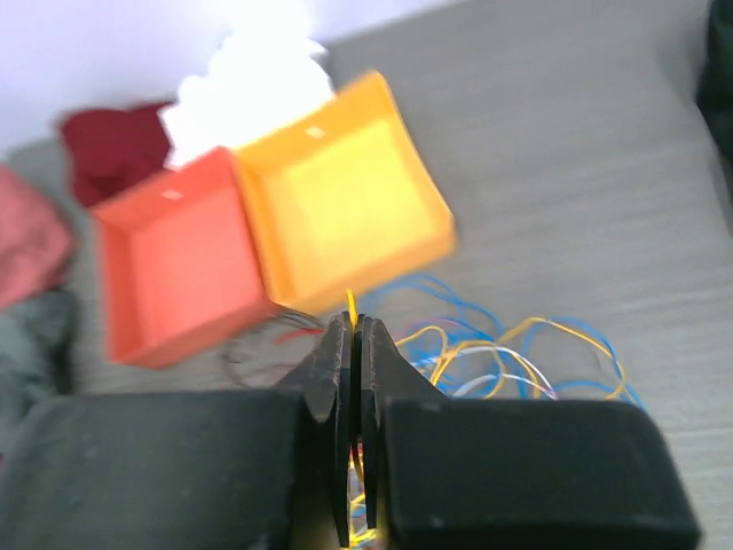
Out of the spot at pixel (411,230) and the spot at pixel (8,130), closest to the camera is the spot at pixel (411,230).
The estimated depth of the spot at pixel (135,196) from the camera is 522 millimetres.
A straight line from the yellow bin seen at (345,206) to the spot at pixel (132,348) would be 284 millimetres long.
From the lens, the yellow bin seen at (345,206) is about 501 millimetres away.
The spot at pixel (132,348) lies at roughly 493 millimetres from the camera.
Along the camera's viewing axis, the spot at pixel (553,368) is 383 millimetres out.
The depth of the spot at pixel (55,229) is 600 millimetres.
